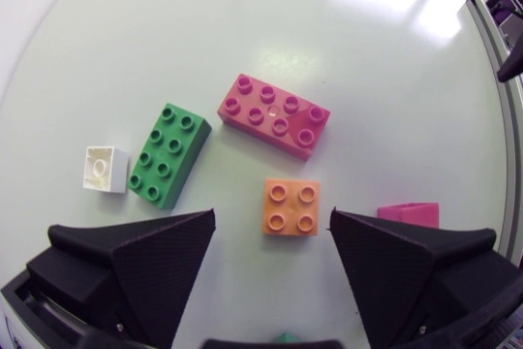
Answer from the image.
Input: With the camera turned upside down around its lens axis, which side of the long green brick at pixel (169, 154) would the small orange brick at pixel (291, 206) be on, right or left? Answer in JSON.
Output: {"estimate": "left"}
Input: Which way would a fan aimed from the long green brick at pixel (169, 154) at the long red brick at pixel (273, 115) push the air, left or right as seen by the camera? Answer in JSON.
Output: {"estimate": "right"}
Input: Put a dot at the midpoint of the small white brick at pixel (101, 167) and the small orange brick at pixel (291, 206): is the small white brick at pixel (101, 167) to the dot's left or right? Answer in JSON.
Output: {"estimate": "left"}
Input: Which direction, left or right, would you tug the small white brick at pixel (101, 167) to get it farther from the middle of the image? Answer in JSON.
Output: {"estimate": "left"}
